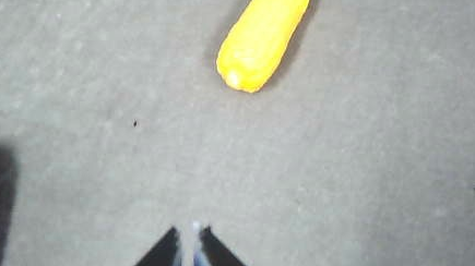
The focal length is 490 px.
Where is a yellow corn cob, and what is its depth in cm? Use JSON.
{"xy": [253, 47], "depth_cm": 35.6}
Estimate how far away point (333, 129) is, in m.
0.359
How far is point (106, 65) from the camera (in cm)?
42.3
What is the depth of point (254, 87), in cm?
36.7
